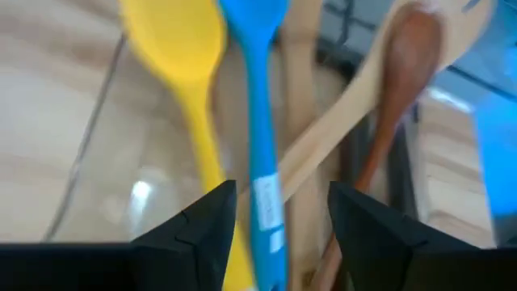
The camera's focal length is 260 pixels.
For the blue spoon at (x=257, y=97) versus the yellow spoon at (x=182, y=48) in the camera frame, the vertical direction is down.
Increasing the gripper's distance from the blue spoon at (x=257, y=97) requires a lateral move to the right.
The correct sideways move for the gripper to avoid the yellow spoon at (x=182, y=48) is to the right.
